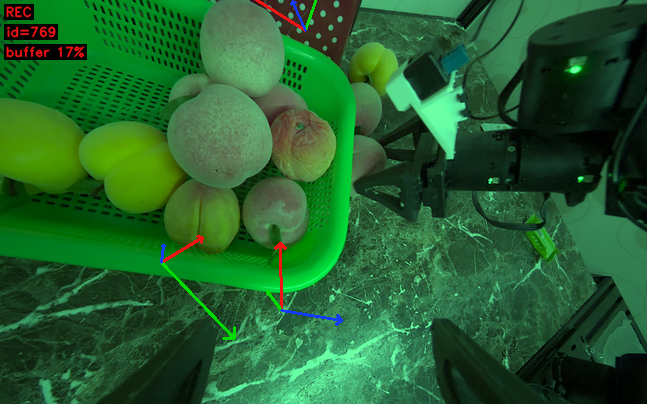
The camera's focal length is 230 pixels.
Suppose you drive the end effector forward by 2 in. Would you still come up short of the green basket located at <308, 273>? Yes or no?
yes

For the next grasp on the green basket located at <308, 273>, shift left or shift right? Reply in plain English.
Hmm, left.

